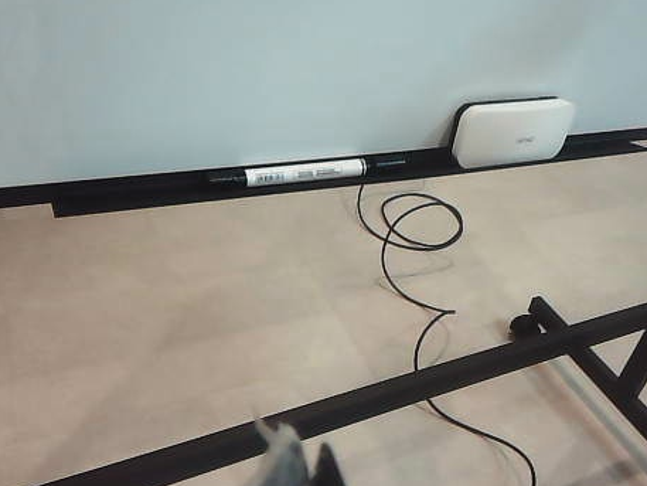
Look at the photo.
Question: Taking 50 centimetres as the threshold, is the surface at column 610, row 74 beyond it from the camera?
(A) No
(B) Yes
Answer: B

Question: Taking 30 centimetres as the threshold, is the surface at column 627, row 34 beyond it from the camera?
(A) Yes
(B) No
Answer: A

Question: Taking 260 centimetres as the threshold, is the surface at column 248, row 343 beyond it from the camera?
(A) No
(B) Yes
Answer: A

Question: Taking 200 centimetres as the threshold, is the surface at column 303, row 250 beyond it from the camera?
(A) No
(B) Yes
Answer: A

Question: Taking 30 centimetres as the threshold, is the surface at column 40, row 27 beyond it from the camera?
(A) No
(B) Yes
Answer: B

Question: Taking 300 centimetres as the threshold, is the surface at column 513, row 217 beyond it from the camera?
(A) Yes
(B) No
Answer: B

